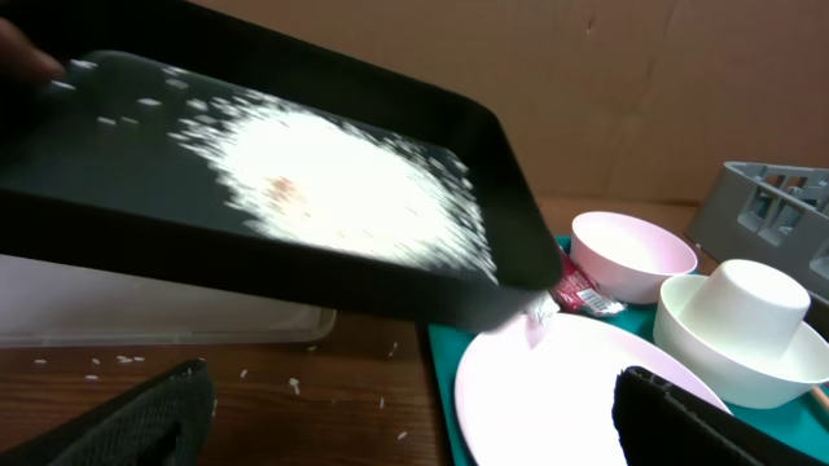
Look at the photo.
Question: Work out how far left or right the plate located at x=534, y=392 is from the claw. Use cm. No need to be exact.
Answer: 8 cm right

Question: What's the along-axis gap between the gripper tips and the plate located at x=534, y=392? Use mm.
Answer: around 145 mm

